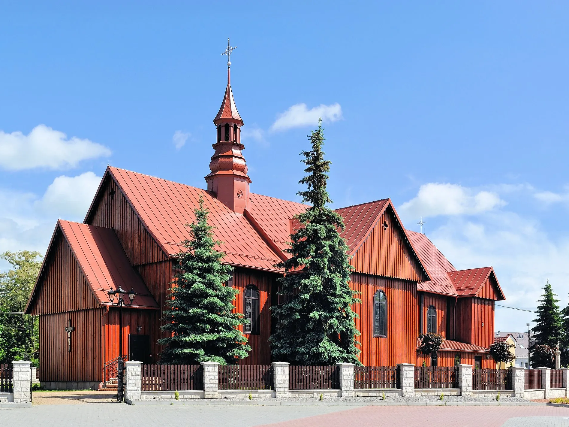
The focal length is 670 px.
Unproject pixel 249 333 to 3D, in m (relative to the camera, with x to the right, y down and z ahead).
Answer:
(-1.63, 5.59, 31.00)

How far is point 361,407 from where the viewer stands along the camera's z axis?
24.6 m

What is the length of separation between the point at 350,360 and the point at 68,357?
12684mm

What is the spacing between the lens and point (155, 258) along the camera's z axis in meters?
29.7

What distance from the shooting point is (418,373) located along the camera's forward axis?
94.1 ft

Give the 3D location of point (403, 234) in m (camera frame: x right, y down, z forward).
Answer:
(6.19, 1.09, 34.79)

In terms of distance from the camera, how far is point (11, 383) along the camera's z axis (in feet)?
70.5

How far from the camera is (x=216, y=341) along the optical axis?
2618cm

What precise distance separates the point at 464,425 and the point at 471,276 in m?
27.4

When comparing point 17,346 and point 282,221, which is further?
point 17,346

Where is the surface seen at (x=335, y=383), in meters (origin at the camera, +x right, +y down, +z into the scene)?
(2.03, 6.77, 26.63)

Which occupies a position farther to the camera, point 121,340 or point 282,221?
point 282,221

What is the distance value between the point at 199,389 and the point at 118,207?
11824mm

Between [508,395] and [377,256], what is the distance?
9.02m

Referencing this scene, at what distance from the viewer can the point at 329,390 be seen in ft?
85.9

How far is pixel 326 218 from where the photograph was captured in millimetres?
29256

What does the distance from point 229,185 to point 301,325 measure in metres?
10.4

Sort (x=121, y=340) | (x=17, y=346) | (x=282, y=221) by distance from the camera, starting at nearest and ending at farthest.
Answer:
(x=121, y=340) < (x=282, y=221) < (x=17, y=346)

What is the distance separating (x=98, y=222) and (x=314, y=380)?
47.4 ft

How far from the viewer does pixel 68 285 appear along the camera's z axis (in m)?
30.6

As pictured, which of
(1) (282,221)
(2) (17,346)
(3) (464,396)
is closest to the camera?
(3) (464,396)

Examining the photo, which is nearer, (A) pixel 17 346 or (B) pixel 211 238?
(B) pixel 211 238

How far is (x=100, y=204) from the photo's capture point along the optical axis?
33.7 metres
